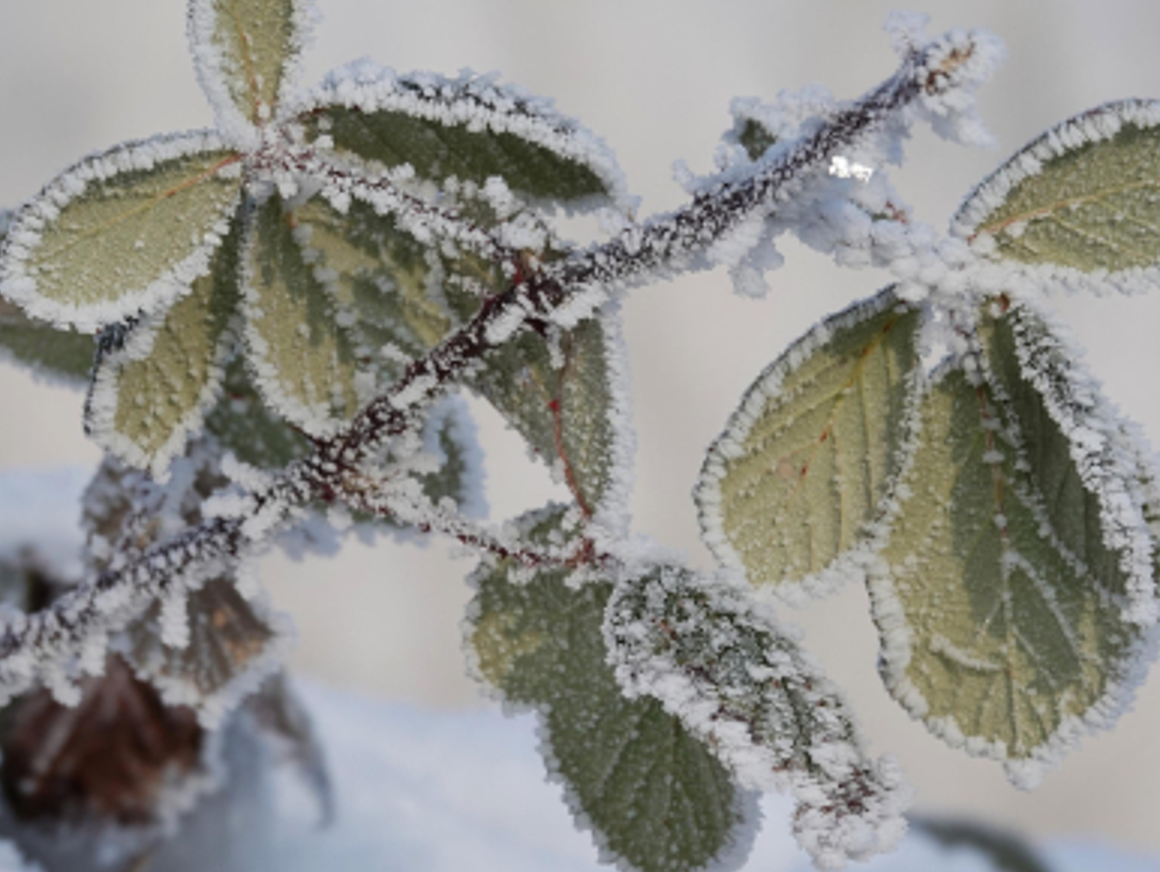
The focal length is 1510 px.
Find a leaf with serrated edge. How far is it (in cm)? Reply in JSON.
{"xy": [1026, 554], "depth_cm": 15.7}
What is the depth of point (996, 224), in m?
0.15
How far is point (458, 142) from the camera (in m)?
0.17
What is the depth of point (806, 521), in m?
0.16
